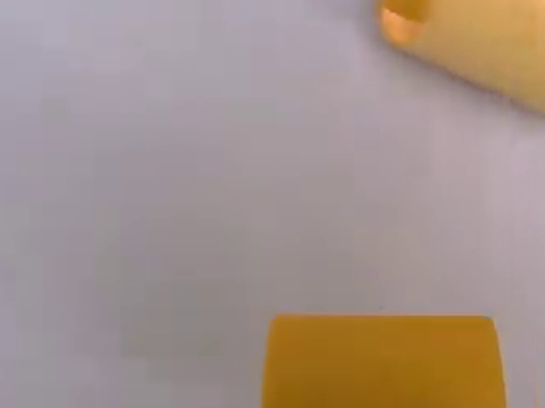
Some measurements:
How far is the curved yellow block at pixel x=383, y=407 from where the picture was taken? Use cm. 7.9
How far apart, point to point, are the spot at pixel x=357, y=114 and the curved yellow block at pixel x=383, y=407? Use cm. 8.9
quick q: the spot at pixel x=380, y=101 farther from cam than the spot at pixel x=433, y=326? (Y/N) Y.
Estimate how far the spot at pixel x=380, y=101 lies from the spot at pixel x=102, y=75 in the physical scene. Use cm. 6.9
Tell me the distance from the camera to the spot at pixel x=242, y=339. Use cm. 16.8
Along the viewing direction, how far away is the spot at pixel x=357, y=114? Use cm. 15.4
What's the depth to the spot at pixel x=102, y=75? Use cm. 16.5
